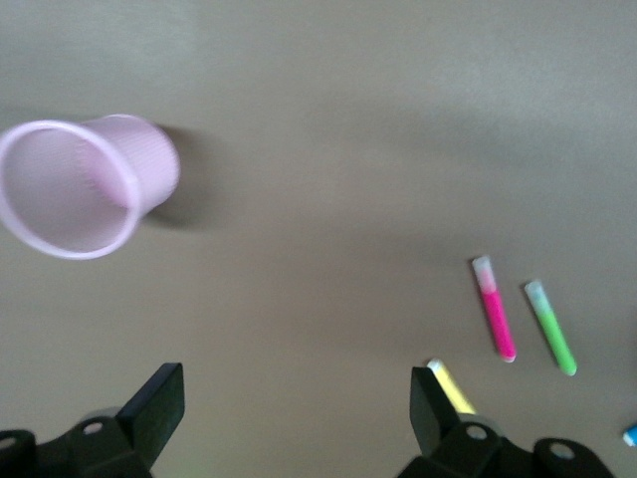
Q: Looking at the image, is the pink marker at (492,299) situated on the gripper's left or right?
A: Right
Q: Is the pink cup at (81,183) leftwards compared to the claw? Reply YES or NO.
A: YES
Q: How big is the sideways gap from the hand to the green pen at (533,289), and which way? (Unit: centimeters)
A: Right: 22.4 cm
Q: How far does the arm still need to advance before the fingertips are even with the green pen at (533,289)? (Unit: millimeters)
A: 223 mm
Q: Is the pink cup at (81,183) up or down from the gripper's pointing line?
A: Up
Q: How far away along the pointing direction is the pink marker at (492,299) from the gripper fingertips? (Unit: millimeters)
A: 222 mm
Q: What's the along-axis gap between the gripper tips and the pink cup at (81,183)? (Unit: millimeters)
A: 155 mm
